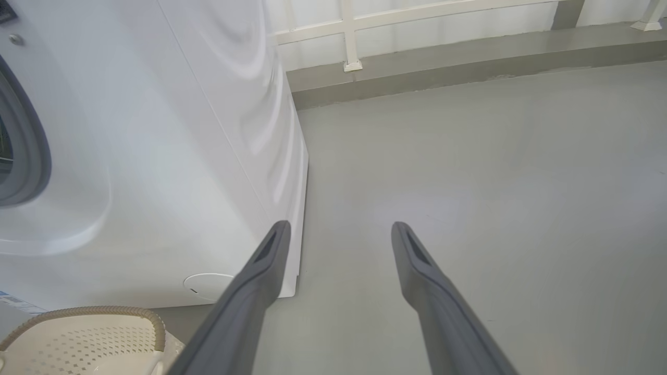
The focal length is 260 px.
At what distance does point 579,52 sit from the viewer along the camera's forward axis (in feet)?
2.641

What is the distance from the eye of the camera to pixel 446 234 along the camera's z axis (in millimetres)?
470

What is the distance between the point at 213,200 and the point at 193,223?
1.92 inches

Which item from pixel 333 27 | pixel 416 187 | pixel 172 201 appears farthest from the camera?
pixel 333 27

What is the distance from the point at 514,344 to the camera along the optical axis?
1.068 feet

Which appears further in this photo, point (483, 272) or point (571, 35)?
point (571, 35)

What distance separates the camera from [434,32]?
0.958m

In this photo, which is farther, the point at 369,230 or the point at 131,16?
the point at 369,230

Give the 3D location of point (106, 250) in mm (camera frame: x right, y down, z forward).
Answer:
(-282, 80, 308)

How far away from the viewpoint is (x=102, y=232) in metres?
0.284

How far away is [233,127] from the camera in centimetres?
28.1

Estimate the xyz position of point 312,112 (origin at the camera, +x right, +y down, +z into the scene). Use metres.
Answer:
(-0.068, -0.261, 0.898)

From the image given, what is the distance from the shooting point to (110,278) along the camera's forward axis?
358 millimetres

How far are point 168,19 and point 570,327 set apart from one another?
1.875 feet

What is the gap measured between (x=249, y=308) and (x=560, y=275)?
499 millimetres

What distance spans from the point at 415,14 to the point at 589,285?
33.53 inches

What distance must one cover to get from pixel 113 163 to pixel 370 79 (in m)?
0.813

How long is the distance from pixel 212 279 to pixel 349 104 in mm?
715

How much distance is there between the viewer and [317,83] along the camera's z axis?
2.972 feet

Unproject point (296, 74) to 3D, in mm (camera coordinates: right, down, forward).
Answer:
(-136, -439, 986)

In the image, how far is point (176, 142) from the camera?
0.204 m

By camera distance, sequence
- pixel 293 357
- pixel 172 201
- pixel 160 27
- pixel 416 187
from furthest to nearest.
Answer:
pixel 416 187, pixel 293 357, pixel 172 201, pixel 160 27

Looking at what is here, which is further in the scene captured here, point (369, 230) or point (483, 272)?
point (369, 230)
